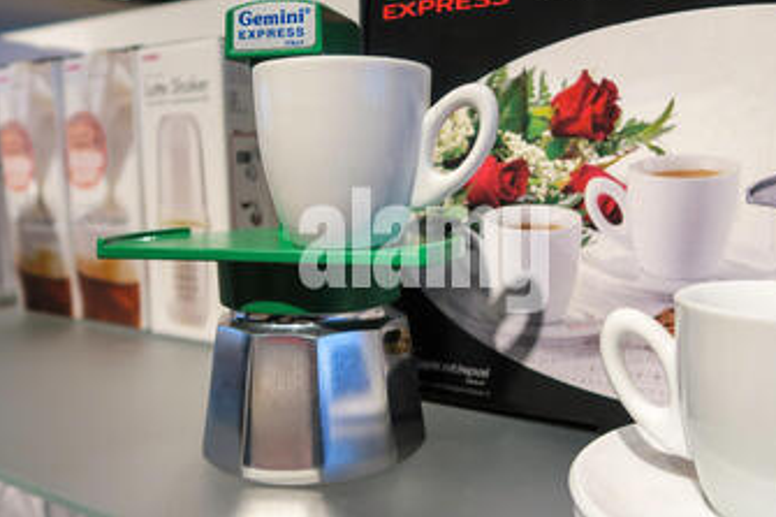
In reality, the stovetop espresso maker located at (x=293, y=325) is 14 cm wide.
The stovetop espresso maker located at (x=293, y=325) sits 37 cm from the camera.
